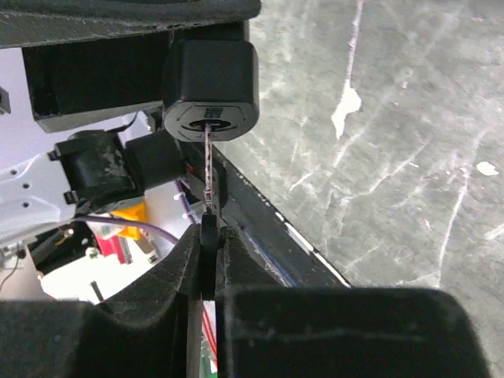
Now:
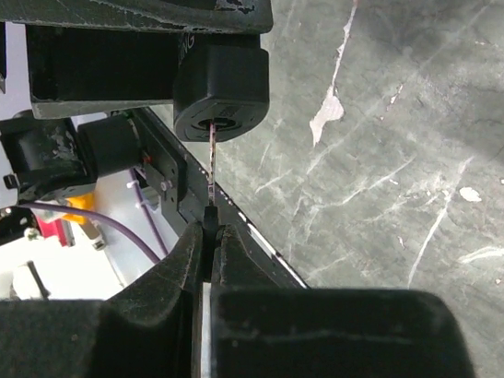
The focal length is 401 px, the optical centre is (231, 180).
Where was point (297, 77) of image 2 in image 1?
[316, 75]
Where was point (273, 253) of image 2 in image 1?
[310, 249]
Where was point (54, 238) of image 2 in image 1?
[113, 256]
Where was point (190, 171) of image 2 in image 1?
[229, 177]
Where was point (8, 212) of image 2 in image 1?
[71, 233]
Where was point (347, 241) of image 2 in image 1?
[378, 229]
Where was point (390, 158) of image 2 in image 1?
[408, 142]
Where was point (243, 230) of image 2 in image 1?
[281, 230]
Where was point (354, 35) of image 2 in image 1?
[363, 28]
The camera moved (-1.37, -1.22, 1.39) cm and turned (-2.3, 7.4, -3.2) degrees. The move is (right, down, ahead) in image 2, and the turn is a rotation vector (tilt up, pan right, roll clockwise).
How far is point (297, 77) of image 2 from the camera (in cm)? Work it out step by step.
Same point in image 1: (316, 75)
Lens distortion: small
With the camera's turn undone = (316, 75) rotated by (2.3, -7.4, 3.2) degrees = (270, 63)
Disparity in x = 270 - 297 = -27 px
Pixels from centre = 270 - 231 = 39 px
Depth = (focal length × move right - pixels from centre × move ahead) / disparity = (401 × (-1.37) - 39 × 1.39) / (-27) = (-549.37 - 54.21) / (-27) = -603.58 / (-27) = 22.4 cm
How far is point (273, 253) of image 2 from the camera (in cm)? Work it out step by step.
Same point in image 1: (310, 249)
Lens distortion: small
With the camera's turn undone = (310, 249) rotated by (2.3, -7.4, 3.2) degrees = (254, 234)
Disparity in x = 254 - 273 = -19 px
Pixels from centre = 254 - 231 = 23 px
Depth = (focal length × move right - pixels from centre × move ahead) / disparity = (401 × (-1.37) - 23 × 1.39) / (-19) = (-549.37 - 31.97) / (-19) = -581.34 / (-19) = 30.6 cm
